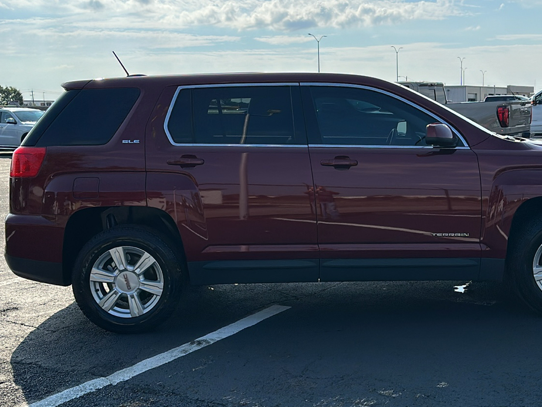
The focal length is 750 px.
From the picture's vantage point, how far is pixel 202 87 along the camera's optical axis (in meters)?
5.57

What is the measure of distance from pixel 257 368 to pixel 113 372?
0.90 meters

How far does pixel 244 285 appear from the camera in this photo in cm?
702

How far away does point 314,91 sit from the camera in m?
5.51

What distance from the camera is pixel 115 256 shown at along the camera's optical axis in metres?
5.49

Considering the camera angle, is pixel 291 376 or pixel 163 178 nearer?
pixel 291 376

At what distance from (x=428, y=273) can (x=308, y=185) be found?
1.07 metres

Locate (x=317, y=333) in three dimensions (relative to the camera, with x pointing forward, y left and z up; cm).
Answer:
(534, -33, -93)

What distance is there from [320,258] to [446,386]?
57.2 inches

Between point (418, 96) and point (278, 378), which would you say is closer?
point (278, 378)

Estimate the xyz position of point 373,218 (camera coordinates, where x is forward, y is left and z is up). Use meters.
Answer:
(5.28, -0.73, -0.11)

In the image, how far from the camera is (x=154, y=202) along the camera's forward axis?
541 centimetres

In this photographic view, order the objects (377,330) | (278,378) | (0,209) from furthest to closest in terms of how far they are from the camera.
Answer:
(0,209)
(377,330)
(278,378)

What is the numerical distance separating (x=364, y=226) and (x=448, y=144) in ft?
2.71

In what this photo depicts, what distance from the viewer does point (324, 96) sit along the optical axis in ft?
18.0

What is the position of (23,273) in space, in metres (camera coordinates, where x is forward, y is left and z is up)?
(5.69, 1.84, -0.53)

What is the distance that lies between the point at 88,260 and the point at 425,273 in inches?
95.2

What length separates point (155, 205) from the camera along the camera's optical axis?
17.7ft

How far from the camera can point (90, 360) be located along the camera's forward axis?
499cm

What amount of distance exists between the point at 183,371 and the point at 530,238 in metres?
2.63

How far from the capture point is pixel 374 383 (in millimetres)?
4328

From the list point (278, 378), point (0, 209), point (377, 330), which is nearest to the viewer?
point (278, 378)

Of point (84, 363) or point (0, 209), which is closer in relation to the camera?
point (84, 363)
